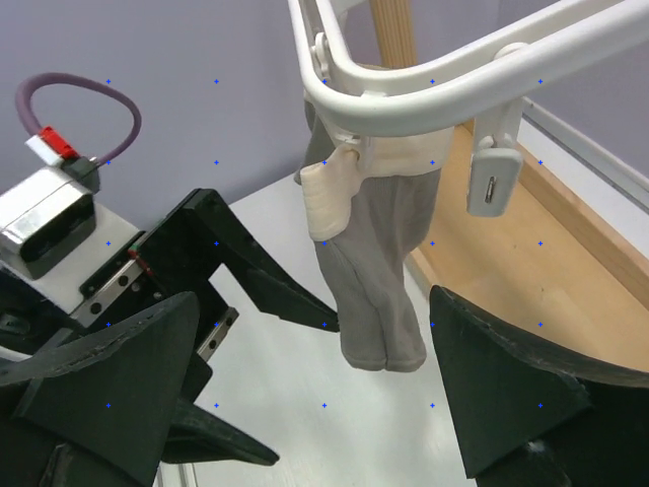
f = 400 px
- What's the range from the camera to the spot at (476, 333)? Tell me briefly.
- That's 10.2 cm.
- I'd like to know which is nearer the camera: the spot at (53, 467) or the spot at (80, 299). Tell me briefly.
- The nearer one is the spot at (53, 467).
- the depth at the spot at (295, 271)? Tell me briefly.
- Around 63.1 cm.
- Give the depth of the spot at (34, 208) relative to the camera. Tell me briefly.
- That's 18.0 cm.
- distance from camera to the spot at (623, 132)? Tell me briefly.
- Around 59.0 cm.
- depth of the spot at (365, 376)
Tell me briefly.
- Somewhere near 51.8 cm.
